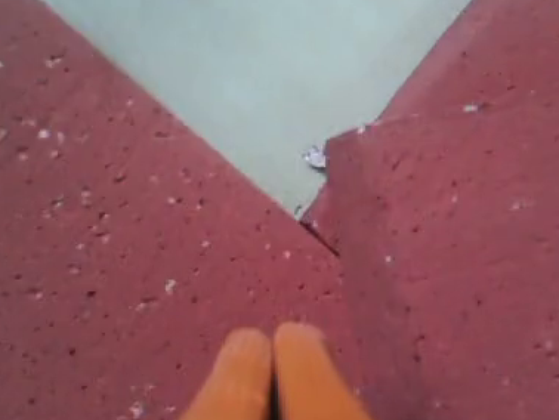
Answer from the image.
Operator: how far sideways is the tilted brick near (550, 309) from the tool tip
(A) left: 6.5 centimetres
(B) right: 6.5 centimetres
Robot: B
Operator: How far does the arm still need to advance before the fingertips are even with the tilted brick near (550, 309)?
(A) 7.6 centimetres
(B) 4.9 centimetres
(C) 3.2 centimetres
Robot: B
